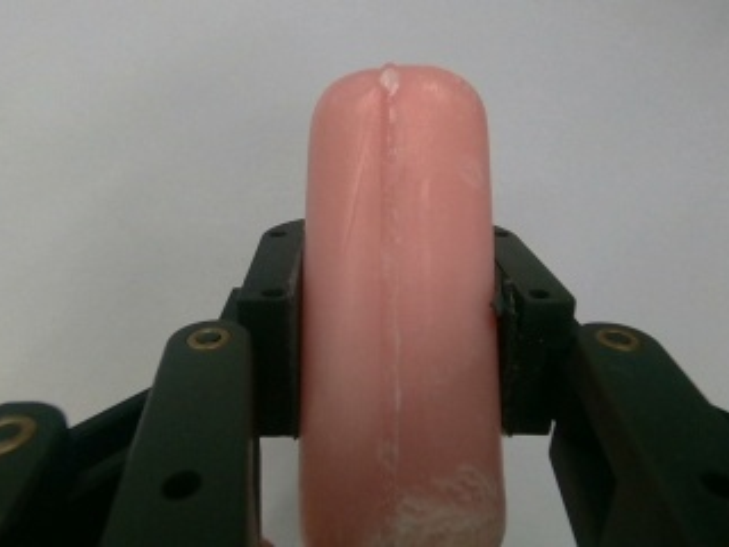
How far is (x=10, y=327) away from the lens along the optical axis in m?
0.161

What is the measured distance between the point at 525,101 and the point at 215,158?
0.126m

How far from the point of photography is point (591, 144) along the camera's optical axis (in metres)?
0.201

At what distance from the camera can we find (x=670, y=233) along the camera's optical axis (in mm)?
193

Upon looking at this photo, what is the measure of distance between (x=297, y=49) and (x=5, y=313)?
147 mm

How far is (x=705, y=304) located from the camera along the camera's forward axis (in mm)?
186

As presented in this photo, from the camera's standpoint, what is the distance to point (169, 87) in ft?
0.633

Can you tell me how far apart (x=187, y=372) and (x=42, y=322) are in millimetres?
126

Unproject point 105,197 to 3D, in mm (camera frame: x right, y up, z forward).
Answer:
(-94, 28, 177)

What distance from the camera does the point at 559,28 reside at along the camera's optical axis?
8.50 inches

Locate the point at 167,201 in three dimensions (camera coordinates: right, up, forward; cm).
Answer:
(-7.2, 2.6, 17.9)

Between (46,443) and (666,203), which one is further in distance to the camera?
(666,203)

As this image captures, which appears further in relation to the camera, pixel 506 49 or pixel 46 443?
pixel 506 49

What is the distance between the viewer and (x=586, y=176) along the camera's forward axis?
19.6 centimetres

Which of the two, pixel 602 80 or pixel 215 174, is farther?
pixel 602 80

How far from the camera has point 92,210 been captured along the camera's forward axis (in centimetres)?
17.5

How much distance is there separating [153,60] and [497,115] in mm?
140

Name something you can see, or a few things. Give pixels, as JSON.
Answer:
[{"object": "pink sausage", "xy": [395, 331]}]
